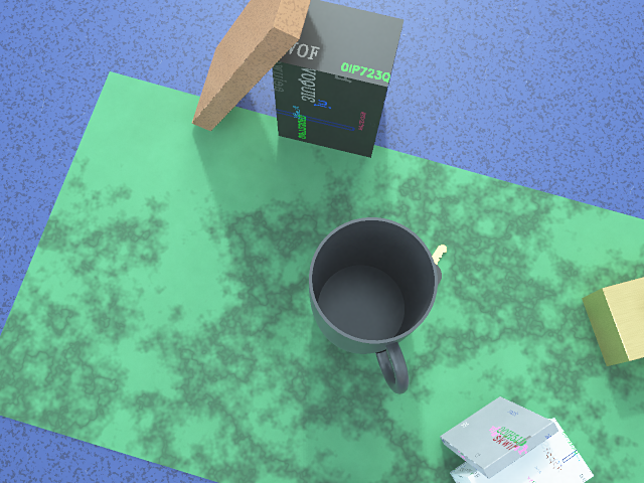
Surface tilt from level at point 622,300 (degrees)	0
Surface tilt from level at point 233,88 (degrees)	90
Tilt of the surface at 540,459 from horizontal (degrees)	0
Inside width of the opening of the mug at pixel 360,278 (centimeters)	9
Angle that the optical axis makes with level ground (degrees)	75
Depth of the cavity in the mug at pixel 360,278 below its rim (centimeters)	12
